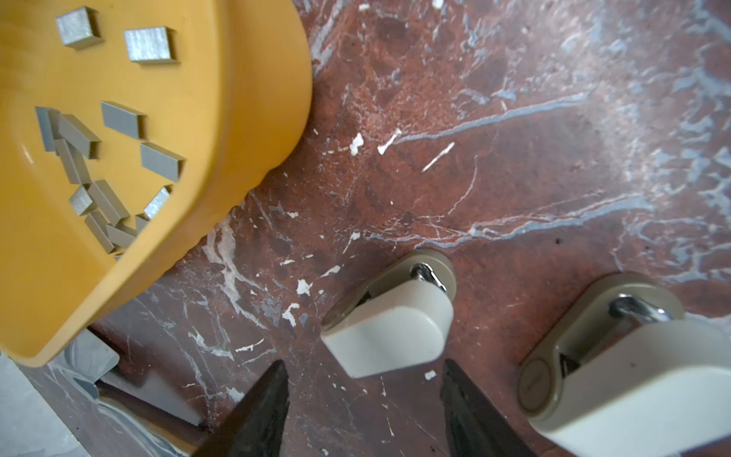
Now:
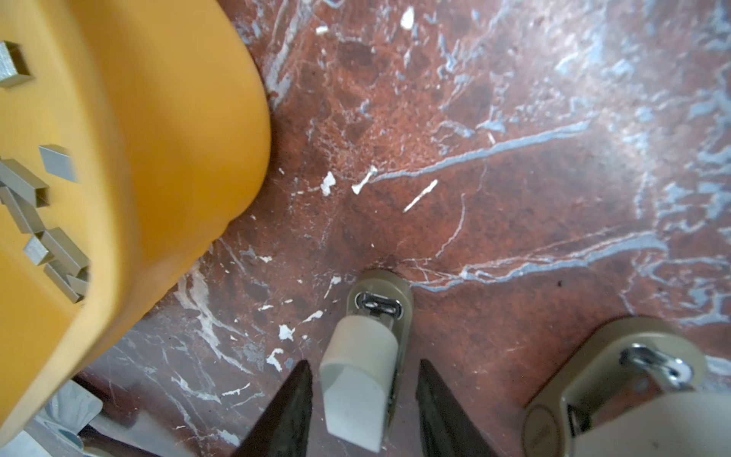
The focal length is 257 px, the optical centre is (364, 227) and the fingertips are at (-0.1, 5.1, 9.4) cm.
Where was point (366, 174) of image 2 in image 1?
[391, 136]
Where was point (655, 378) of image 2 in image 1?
[636, 319]
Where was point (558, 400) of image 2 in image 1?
[552, 348]
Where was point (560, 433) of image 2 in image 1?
[552, 377]
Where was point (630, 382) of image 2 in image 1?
[615, 327]
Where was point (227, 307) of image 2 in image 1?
[251, 261]
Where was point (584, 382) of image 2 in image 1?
[577, 330]
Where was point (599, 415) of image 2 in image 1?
[587, 358]
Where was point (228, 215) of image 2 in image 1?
[272, 159]
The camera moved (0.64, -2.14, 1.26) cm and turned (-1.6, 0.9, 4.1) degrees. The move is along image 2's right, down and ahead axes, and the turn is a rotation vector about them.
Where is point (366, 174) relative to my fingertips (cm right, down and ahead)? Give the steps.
Same point in image 1: (391, 136)
Lens distortion: small
With the camera's turn undone = (391, 136) rotated by (1.6, -0.9, -4.1) degrees = (380, 126)
Disparity in y = 126 - 174 = -48 px
Pixels from centre = 126 - 227 = -101 px
Depth = (focal length * move down - pixels from centre * move ahead) / disparity = (257 * (-2.14) - (-101) * 1.26) / (-48) = (-549.98 - (-127.26)) / (-48) = -422.72 / (-48) = 8.8 cm
Right of the camera = (x - centre x) * depth / focal length = (366 - 364) * 8.8 / 257 = 0.1 cm
Down from the camera = (y - centre y) * depth / focal length = (174 - 227) * 8.8 / 257 = -1.8 cm
Offset = (right, down, depth) - fingertips = (0.1, -1.8, 8.8) - (-0.1, 5.1, 9.4) = (0.2, -6.9, -0.6) cm
Is that point where the fingertips would close? no
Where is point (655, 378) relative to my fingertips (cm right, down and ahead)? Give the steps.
Same point in image 1: (636, 319)
Lens distortion: small
With the camera's turn undone = (636, 319) rotated by (1.6, -0.9, -4.1) degrees = (631, 291)
Disparity in y = 291 - 378 = -87 px
Pixels from centre = 291 - 227 = 64 px
Depth = (focal length * move down - pixels from centre * move ahead) / disparity = (257 * (-2.14) - 64 * 1.26) / (-87) = (-549.98 - 80.64) / (-87) = -630.62 / (-87) = 7.2 cm
Right of the camera: about 8.1 cm
Down from the camera: about 4.0 cm
Offset = (right, down, depth) - fingertips = (8.1, 4.0, 7.2) - (-0.1, 5.1, 9.4) = (8.2, -1.1, -2.2) cm
Is that point where the fingertips would close? no
